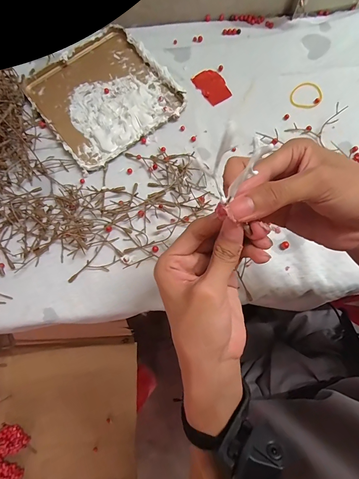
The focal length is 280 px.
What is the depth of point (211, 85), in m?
0.429
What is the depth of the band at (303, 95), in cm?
42.7
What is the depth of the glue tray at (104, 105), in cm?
41.9
